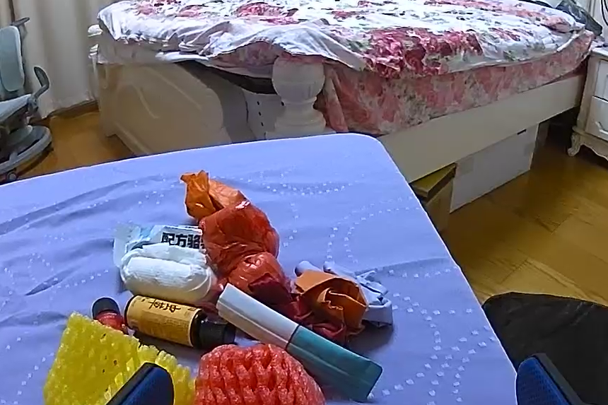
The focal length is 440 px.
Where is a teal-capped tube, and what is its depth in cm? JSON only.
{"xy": [298, 331], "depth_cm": 22.1}
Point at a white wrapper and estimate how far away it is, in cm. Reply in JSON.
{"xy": [164, 264], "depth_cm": 26.0}
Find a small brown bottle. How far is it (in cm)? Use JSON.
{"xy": [167, 319], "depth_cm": 24.0}
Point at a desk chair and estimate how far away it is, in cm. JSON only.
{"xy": [1, 109], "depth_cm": 165.9}
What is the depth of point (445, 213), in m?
1.32
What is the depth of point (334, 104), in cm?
76.7
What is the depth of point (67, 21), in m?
2.08
